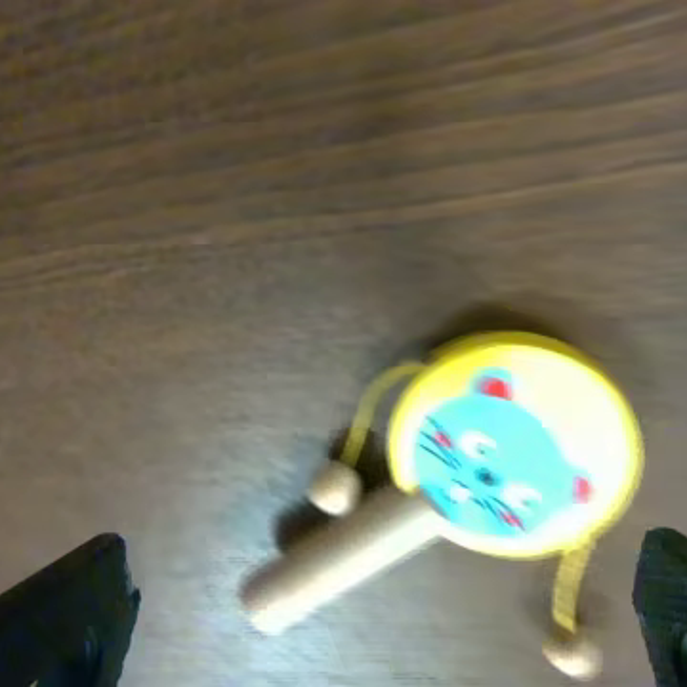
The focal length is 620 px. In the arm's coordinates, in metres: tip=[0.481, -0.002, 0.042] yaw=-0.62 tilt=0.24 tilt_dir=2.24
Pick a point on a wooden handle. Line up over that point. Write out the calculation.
Wooden handle: pixel (371, 541)
Going straight down, the gripper lands at: (429, 436)
Offset right in the picture ≈ -0.012 m
Offset up in the picture ≈ -0.027 m
Picture right, in the arm's axes = (cos(yaw), sin(yaw)) = (cos(-0.62), sin(-0.62)) = (0.814, -0.581)
Picture up, in the arm's axes = (-sin(yaw), cos(yaw)) = (0.581, 0.814)
Move = offset right · picture right + offset up · picture up = -0.012 · (0.814, -0.581) + (-0.027) · (0.581, 0.814) = (-0.025, -0.015) m
Target = tip + move = (0.481, -0.002) + (-0.025, -0.015) = (0.456, -0.017) m
Length of the move = √((-0.025)² + (-0.015)²) = 0.029 m
Lined up before the move (within 0.02 m)? 0.029 ≥ 0.02, so no
